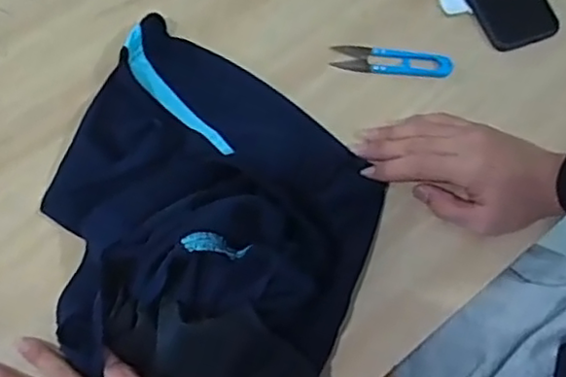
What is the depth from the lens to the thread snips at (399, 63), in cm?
63.9
